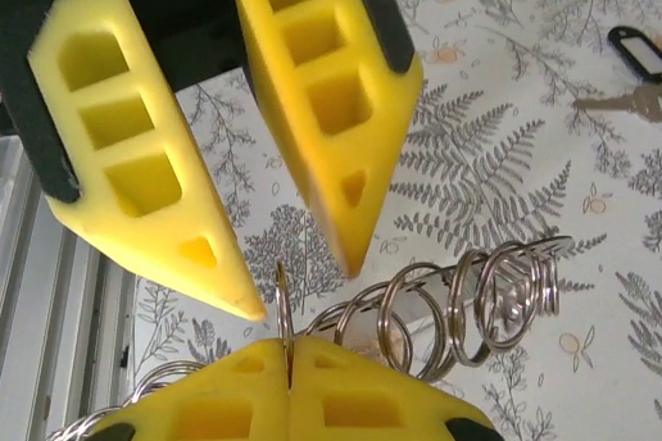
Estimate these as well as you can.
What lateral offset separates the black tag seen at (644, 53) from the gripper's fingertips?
Looks like 21.3 centimetres right.
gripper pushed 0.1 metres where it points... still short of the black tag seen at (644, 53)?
Yes.
